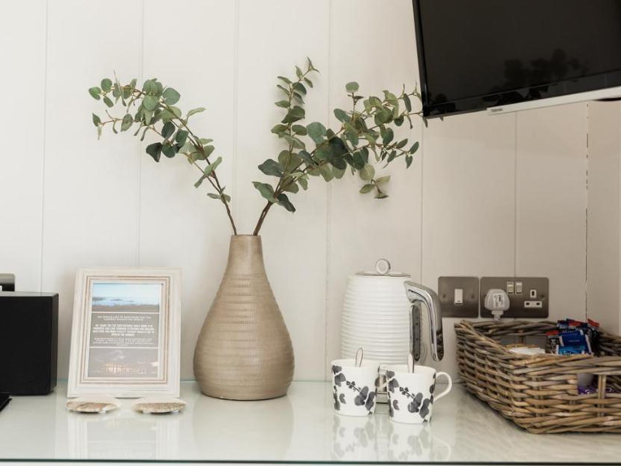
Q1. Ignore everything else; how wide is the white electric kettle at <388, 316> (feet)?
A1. 0.7 feet

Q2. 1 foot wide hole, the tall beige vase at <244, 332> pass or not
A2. yes

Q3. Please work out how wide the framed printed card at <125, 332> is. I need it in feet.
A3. 0.7 feet

